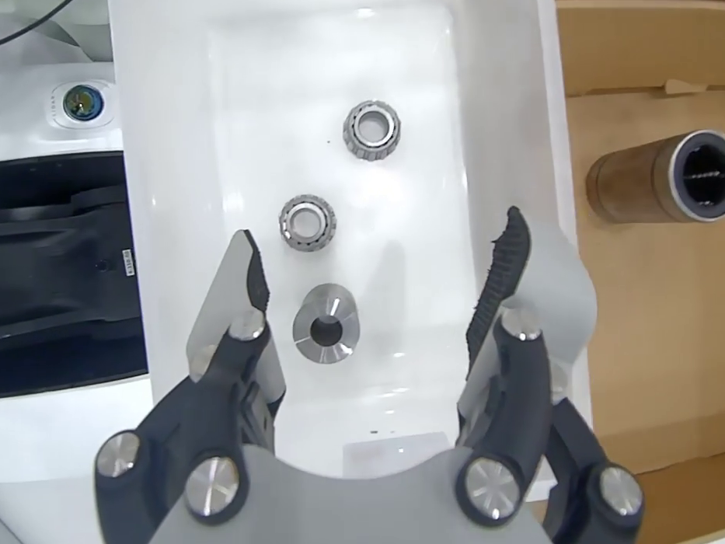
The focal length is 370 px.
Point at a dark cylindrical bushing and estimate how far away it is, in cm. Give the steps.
Location: (687, 177)
Edges: (666, 139), (667, 222)
Size in pixels = sqrt((667 - 666)^2 + (222 - 139)^2) = 83 px
Actual size: about 4.6 cm
Distance from the camera = focal length * actual size / size in pixels = 370 * 4.6 / 83 = 20.5 cm
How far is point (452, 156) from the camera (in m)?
0.255
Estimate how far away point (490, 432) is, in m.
0.066
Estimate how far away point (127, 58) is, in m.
0.152
